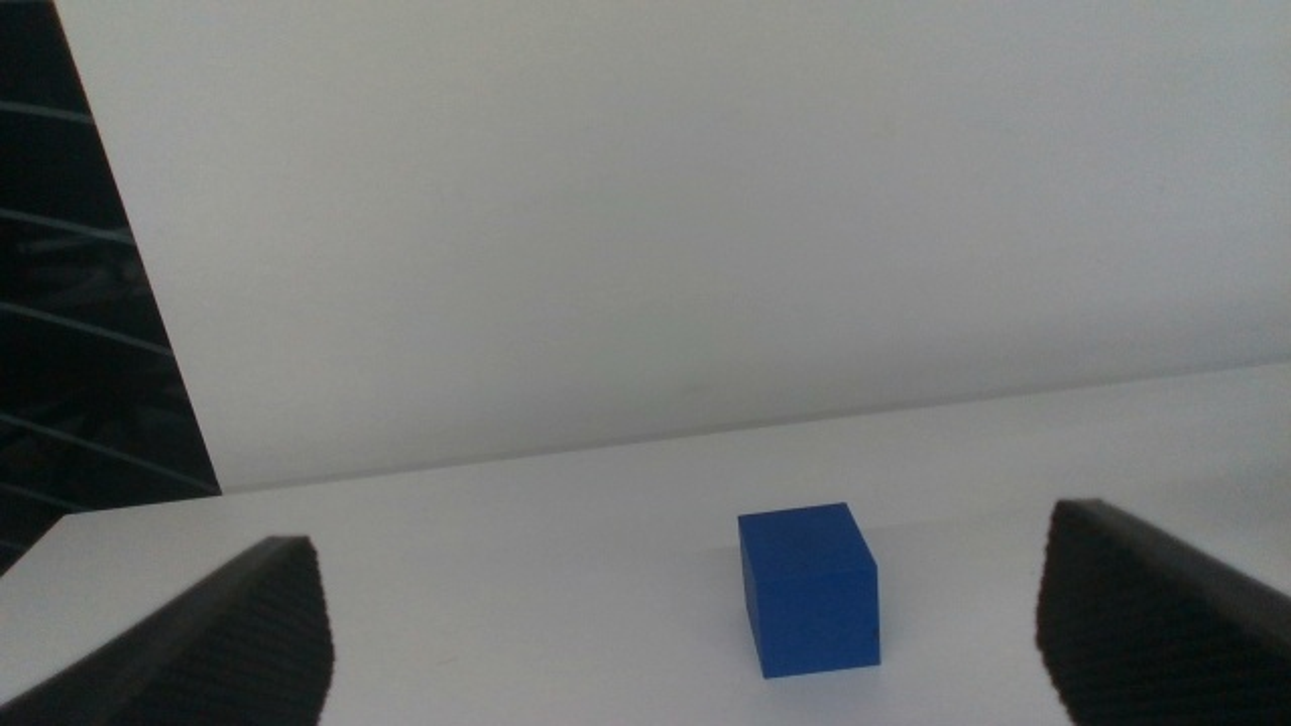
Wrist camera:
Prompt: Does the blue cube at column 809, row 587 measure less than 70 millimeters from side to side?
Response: Yes.

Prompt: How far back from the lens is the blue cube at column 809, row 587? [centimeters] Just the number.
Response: 37.1

